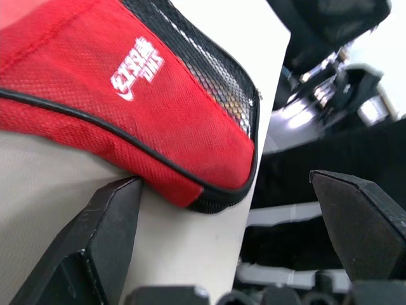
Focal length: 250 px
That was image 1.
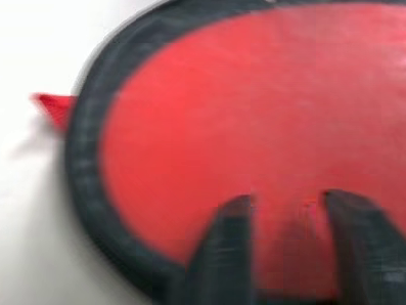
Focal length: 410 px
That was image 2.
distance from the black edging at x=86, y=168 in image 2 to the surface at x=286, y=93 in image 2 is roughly 73 mm
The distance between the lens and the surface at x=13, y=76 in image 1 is 73 mm.
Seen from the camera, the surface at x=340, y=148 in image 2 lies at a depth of 128 mm.
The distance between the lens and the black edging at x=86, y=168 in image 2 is 133 mm.
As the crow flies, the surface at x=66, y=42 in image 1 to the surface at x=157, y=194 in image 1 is 68 mm.
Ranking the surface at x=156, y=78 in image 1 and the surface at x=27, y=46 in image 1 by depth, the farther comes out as the surface at x=156, y=78 in image 1.
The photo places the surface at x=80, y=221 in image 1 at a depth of 66 mm.
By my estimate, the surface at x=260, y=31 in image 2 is 165 mm from the camera.
